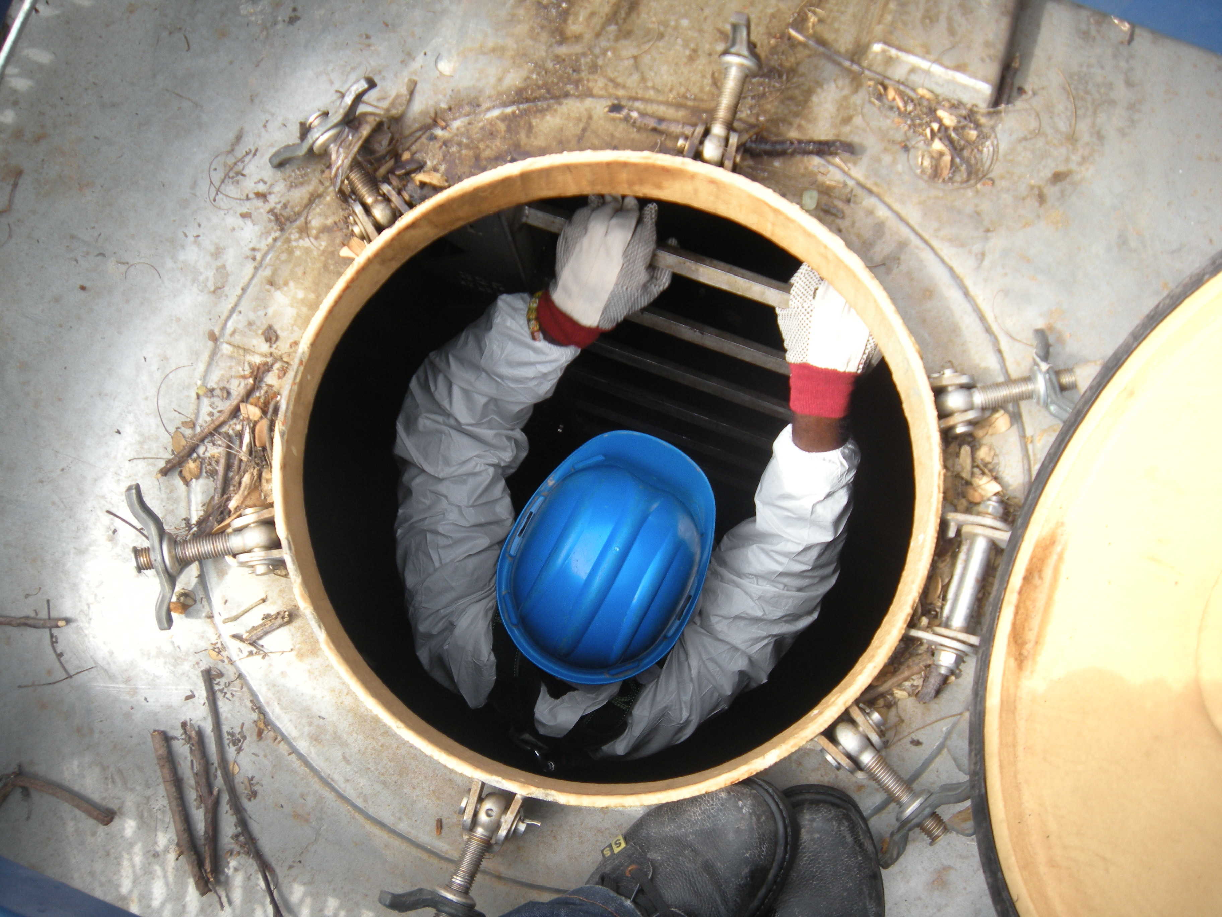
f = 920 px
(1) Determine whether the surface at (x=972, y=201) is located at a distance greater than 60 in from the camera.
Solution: no
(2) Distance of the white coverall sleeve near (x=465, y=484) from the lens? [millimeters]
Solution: approximately 959 mm
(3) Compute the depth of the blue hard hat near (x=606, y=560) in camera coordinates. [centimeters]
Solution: approximately 93.9 cm
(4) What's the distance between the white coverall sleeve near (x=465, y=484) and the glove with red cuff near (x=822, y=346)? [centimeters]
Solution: approximately 38.7 cm
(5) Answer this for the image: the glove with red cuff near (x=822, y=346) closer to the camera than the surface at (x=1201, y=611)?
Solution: no
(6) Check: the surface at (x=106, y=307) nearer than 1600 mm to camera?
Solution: yes
